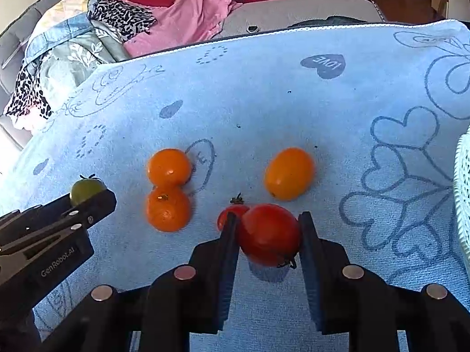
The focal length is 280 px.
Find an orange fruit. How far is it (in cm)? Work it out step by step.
Position in the image: (290, 170)
Edge pixels: (272, 195), (307, 153)
Span in pixels = √((307 - 272)² + (195 - 153)²) = 55 px
Physical span ≈ 4.2 cm
Depth = focal length · physical span / span in pixels = 280 · 4.2 / 55 = 21.4 cm
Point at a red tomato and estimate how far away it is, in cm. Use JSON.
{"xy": [268, 235], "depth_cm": 10.5}
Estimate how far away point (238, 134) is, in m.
0.288
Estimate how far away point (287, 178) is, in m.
0.203
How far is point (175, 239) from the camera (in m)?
0.209
